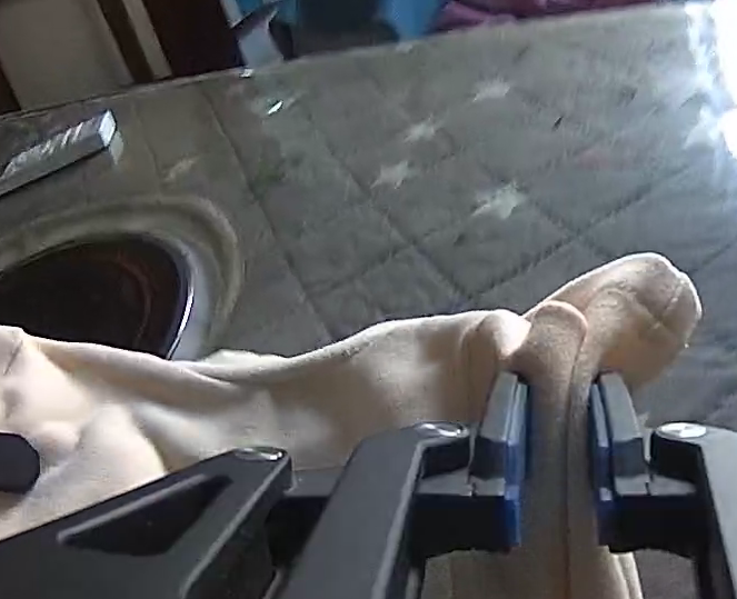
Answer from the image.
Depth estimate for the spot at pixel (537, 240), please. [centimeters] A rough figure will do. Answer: 34 centimeters.
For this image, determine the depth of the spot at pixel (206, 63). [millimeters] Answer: 2716 millimeters.
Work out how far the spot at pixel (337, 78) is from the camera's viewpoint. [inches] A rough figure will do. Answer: 23 inches.
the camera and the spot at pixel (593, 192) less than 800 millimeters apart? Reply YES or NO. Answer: YES.
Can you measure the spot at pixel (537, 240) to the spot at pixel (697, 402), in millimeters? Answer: 119 millimeters.
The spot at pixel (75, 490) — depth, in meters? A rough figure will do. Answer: 0.25 meters.
